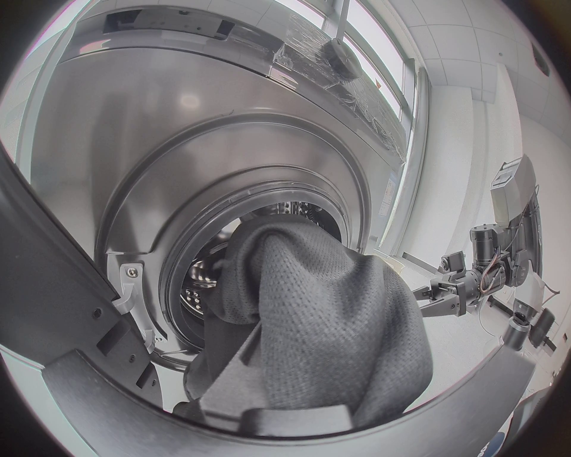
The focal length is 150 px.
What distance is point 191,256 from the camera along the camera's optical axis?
13.8 centimetres

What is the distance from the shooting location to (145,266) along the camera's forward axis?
0.382ft

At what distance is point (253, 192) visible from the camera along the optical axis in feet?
0.503

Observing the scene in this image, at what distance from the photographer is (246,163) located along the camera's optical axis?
14.2cm

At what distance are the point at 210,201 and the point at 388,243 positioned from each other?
7.177 feet

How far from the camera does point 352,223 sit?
0.943ft

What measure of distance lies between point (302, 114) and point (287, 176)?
71mm

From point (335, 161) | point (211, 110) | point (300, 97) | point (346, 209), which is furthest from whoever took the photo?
point (346, 209)

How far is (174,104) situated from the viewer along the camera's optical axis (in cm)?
8.1

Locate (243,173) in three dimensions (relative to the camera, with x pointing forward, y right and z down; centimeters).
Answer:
(14.4, -4.1, -5.3)

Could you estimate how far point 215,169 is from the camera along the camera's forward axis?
0.128m

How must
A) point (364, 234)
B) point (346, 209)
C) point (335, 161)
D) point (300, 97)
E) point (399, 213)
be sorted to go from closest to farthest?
1. point (300, 97)
2. point (335, 161)
3. point (346, 209)
4. point (364, 234)
5. point (399, 213)

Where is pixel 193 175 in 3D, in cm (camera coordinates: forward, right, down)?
(11.8, -7.9, -4.6)

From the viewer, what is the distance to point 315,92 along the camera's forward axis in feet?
0.437

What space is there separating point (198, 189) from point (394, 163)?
386 millimetres

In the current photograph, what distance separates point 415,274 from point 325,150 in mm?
2045

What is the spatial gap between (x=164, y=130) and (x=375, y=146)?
0.957 feet

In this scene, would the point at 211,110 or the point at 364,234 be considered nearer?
the point at 211,110

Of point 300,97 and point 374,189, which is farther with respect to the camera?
point 374,189

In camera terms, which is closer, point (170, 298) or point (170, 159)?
point (170, 159)

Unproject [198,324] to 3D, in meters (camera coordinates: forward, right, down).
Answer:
(0.221, -0.150, 0.168)

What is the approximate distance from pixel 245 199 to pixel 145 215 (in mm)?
94

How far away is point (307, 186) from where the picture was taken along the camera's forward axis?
19.0 cm
